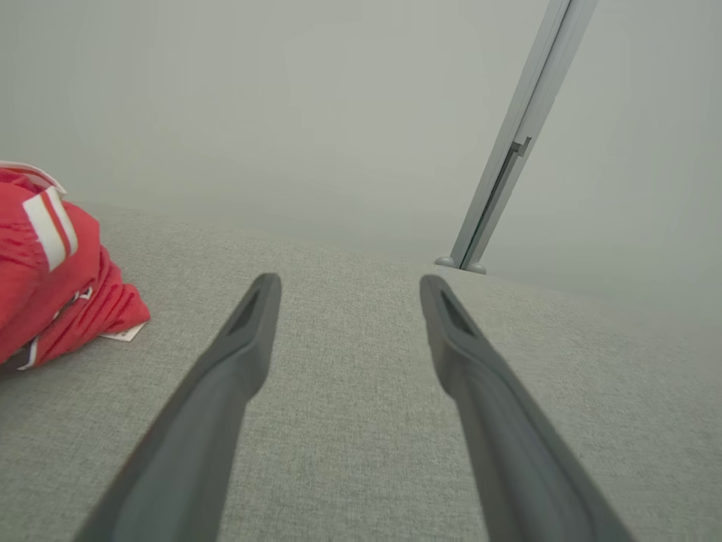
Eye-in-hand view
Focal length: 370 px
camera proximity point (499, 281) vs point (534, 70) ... Point (499, 281)
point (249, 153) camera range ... 661 mm
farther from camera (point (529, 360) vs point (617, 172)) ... Point (617, 172)
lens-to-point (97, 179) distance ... 694 mm
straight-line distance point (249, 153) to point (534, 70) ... 505 mm
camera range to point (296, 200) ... 705 mm
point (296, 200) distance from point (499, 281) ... 415 mm
